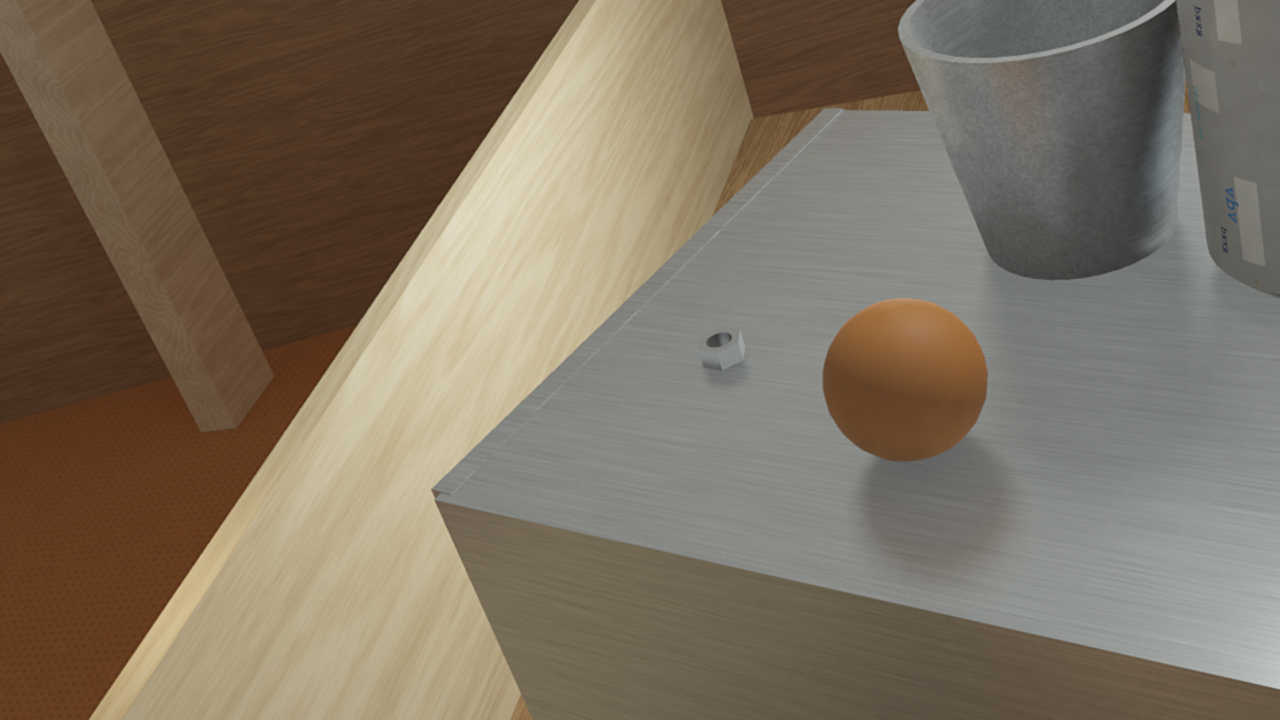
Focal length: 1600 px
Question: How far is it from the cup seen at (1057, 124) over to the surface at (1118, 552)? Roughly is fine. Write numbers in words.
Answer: five inches

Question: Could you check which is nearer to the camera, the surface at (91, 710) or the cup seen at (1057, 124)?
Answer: the cup seen at (1057, 124)

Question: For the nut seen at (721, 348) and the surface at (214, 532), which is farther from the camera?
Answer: the surface at (214, 532)

